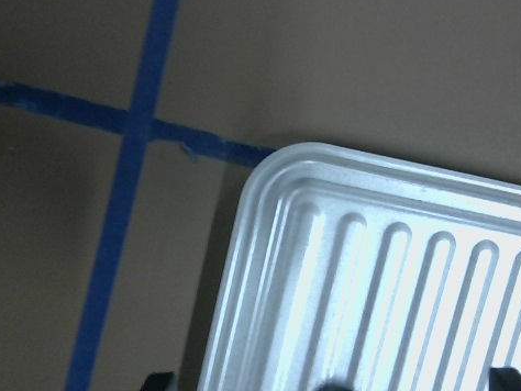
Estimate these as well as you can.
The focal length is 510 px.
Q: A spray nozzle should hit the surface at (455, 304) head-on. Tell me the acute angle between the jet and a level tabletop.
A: about 89°
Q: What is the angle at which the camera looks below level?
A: about 83°
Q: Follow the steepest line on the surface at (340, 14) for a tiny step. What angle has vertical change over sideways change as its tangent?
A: about 0°
